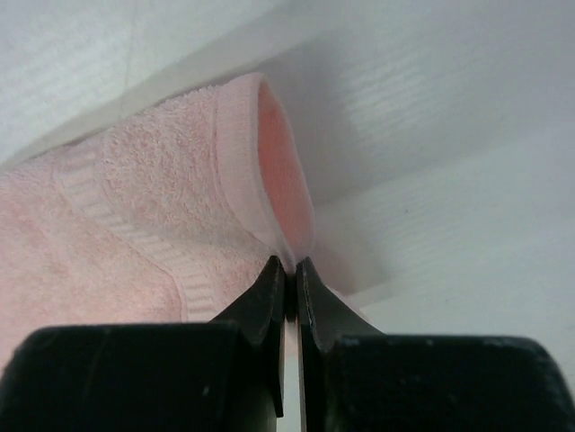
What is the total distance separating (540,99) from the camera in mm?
138

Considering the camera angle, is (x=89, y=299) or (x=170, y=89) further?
(x=89, y=299)

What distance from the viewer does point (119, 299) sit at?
17.8 centimetres

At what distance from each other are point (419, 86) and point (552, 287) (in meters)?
0.144

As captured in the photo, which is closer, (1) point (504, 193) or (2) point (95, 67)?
(2) point (95, 67)

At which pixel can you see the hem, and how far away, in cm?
(238, 153), 12.9 cm

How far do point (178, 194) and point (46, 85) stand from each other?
0.069m

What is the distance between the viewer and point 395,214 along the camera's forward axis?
0.170m

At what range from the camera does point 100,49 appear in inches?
5.16

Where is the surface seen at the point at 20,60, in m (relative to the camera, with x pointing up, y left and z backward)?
(0.062, 0.105, -0.134)

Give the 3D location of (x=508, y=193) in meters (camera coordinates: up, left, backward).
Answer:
(0.013, -0.099, -0.162)

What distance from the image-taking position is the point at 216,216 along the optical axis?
142 millimetres

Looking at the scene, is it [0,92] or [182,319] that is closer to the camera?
[0,92]

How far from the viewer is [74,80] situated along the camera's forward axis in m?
0.138

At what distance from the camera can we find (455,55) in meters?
0.130

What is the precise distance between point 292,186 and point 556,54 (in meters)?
0.110

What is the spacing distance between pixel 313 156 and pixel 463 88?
2.54 inches

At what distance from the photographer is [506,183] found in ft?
0.522
